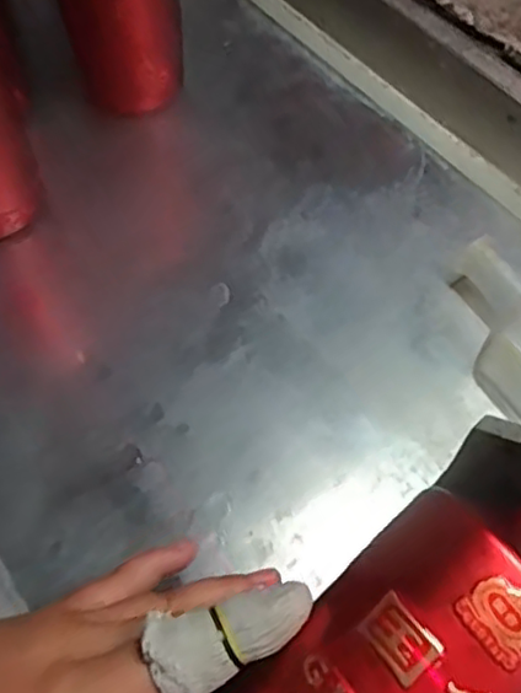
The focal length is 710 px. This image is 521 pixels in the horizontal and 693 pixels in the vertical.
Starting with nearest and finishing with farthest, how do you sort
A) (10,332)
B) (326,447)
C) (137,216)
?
(326,447)
(10,332)
(137,216)

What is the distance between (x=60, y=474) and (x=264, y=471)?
108 millimetres

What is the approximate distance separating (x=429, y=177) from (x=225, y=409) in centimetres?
23.5

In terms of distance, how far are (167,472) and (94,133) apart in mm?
284

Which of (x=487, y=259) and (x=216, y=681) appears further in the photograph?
(x=487, y=259)

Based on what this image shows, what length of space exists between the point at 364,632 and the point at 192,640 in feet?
0.187

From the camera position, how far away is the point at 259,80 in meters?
0.558

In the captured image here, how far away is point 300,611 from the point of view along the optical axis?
0.252 metres

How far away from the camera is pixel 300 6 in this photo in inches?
25.86

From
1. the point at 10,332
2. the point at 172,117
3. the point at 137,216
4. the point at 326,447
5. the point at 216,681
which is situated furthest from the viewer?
the point at 172,117

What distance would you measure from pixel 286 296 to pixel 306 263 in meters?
0.029

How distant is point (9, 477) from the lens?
39.8 cm

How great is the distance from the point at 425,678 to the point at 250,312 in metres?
0.262

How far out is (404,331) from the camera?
0.435 meters

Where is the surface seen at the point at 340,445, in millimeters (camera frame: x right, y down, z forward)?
(46, 54, 402)

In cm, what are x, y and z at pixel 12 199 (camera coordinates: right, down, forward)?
(-15.7, -9.6, 46.7)

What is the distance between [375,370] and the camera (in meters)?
0.419

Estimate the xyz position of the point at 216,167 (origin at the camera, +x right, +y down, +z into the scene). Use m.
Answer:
(-0.031, -0.131, 0.512)

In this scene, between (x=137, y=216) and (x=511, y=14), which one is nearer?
(x=137, y=216)

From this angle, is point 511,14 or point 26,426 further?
point 511,14

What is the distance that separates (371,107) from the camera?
54.8cm

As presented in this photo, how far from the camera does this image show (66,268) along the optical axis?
18.53 inches

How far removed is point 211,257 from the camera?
0.467 m
